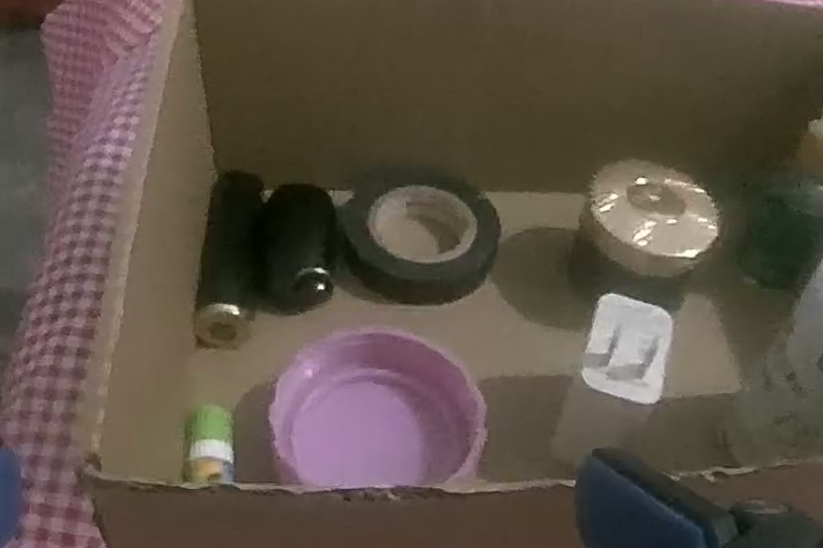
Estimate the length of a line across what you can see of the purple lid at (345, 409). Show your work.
Real span ≈ 7.1 cm
Endpoints: (267, 412), (484, 405)
Span in pixels = √((484 - 267)² + (412 - 405)²) = 217 px
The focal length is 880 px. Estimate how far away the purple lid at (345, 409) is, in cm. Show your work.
Depth = focal length · real span / span in pixels = 880 · 7.1 / 217 = 28.8 cm
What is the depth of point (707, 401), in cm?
30.2
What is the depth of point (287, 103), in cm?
34.9
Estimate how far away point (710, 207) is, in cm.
31.6
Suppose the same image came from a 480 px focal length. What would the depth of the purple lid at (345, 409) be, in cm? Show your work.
Depth = focal length · real span / span in pixels = 480 · 7.1 / 217 = 15.7 cm
